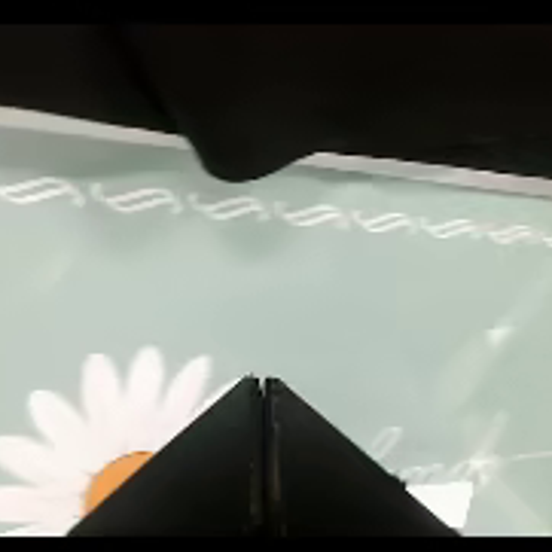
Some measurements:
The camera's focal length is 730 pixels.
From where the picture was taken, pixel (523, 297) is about 13.3 in away.
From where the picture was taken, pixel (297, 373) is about 11.5 in away.
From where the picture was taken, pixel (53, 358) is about 9.8 in away.
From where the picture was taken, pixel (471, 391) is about 13.3 in away.
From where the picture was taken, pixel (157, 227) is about 10.0 in away.
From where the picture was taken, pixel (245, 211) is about 10.5 in away.
